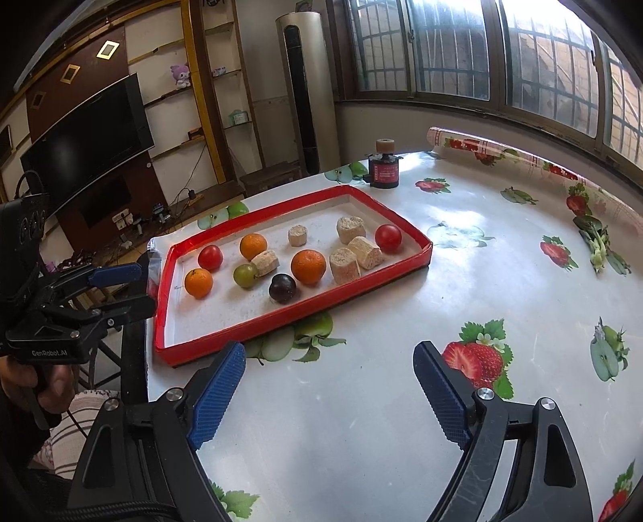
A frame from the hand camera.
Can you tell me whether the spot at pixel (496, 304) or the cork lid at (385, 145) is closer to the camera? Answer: The spot at pixel (496, 304) is closer to the camera.
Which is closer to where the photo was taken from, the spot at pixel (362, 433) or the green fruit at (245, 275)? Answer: That's the spot at pixel (362, 433).
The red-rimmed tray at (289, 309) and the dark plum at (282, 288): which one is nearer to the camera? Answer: The red-rimmed tray is in front.
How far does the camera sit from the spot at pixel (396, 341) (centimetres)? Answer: About 20.0 cm.
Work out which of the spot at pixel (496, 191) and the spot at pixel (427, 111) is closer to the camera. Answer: The spot at pixel (496, 191) is in front.
